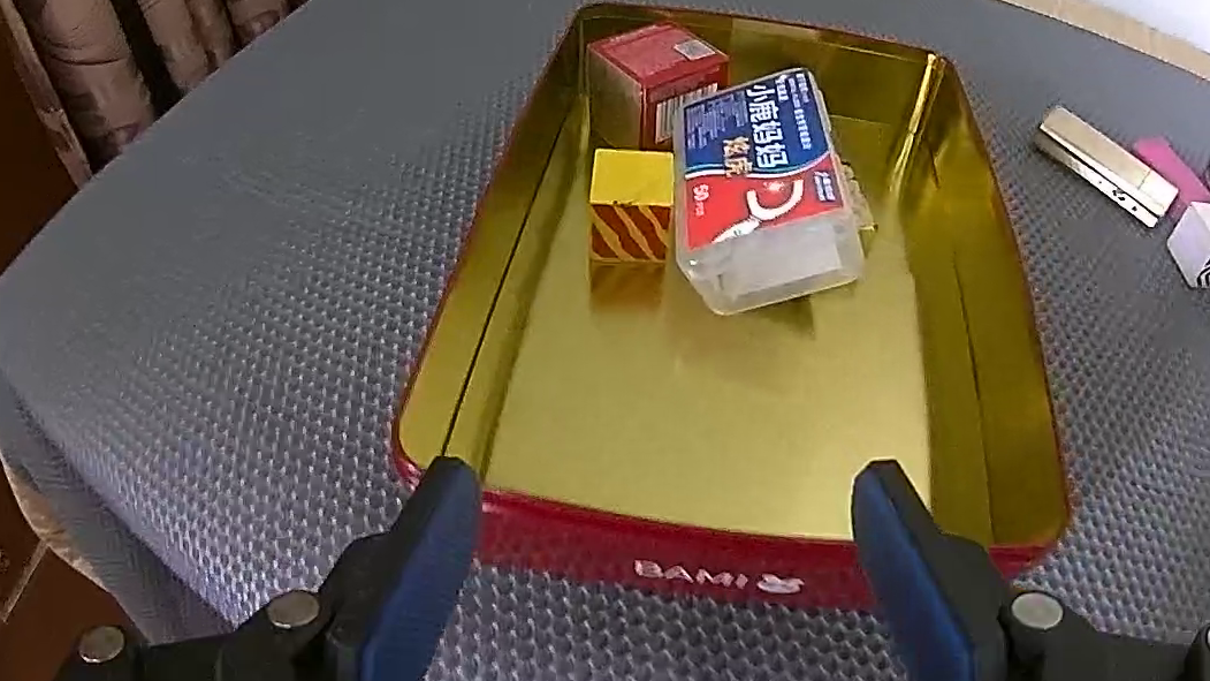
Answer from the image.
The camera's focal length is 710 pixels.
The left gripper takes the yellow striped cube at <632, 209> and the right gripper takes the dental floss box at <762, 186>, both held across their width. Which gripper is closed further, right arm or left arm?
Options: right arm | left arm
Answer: left arm
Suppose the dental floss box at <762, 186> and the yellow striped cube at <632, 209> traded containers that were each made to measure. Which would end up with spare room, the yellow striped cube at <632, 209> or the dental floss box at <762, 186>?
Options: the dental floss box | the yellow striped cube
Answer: the yellow striped cube
